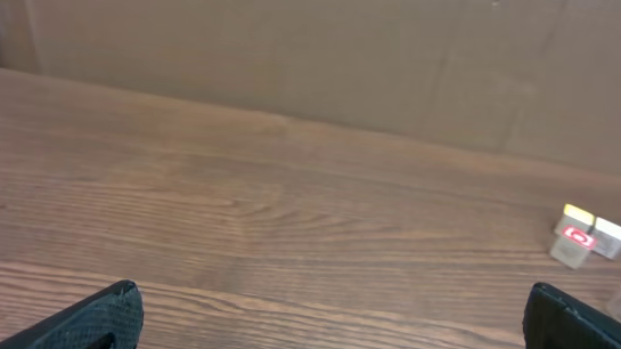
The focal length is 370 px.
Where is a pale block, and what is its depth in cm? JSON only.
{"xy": [609, 233], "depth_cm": 41.4}
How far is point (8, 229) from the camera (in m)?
0.310
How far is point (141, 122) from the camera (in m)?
0.510
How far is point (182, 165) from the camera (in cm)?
43.5
